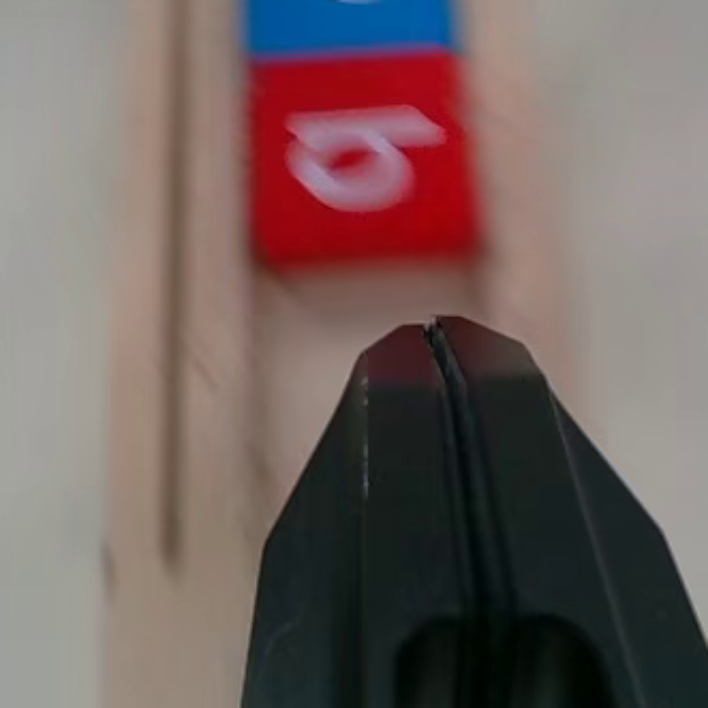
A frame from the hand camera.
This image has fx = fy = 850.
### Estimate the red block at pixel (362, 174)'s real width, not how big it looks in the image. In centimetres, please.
2.8 cm

